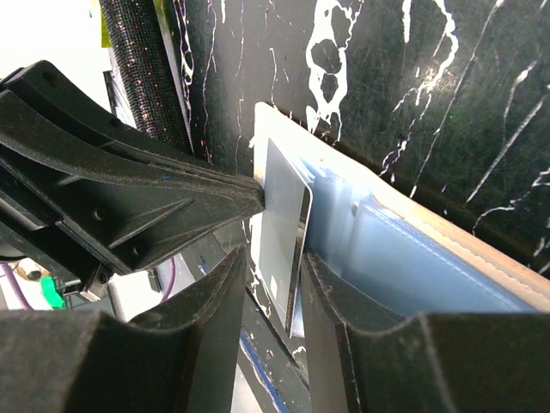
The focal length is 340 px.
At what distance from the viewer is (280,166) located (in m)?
0.151

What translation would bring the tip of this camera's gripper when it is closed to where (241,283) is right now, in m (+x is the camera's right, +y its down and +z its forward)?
(-0.012, 0.009, -0.018)

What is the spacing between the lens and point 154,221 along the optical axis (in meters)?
0.169

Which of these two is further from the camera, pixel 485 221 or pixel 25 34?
pixel 25 34

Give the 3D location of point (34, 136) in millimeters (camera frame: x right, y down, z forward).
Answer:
(-95, -29, 131)

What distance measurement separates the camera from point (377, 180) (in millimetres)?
112

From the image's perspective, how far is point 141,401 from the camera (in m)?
0.043

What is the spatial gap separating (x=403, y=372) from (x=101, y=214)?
161mm

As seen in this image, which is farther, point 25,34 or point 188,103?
point 25,34

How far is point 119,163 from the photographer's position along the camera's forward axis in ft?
0.492

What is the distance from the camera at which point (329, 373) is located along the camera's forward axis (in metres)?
0.069

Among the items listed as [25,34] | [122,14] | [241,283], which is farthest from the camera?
[25,34]

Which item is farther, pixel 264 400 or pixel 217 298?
pixel 264 400

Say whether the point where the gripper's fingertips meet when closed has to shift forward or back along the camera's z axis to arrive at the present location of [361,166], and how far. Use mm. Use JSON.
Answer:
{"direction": "back", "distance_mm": 31}

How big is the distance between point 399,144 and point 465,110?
23 millimetres

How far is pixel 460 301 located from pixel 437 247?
15mm

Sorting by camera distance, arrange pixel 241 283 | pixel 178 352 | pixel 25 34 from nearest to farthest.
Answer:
pixel 178 352
pixel 241 283
pixel 25 34

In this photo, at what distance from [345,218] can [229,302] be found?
2.04 inches

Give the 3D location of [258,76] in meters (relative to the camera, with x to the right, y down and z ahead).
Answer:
(-0.008, -0.066, 0.166)

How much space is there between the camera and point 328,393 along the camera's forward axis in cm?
7.3

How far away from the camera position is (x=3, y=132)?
0.123 meters

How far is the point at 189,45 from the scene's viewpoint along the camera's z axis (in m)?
0.235

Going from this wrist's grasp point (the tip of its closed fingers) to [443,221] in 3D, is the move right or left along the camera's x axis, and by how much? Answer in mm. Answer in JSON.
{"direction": "right", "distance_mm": 49}

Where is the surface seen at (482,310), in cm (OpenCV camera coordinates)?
(5.1, 2.4, 8.2)

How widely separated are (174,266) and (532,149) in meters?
0.493

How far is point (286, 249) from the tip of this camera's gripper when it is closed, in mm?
12

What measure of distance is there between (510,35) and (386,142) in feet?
0.139
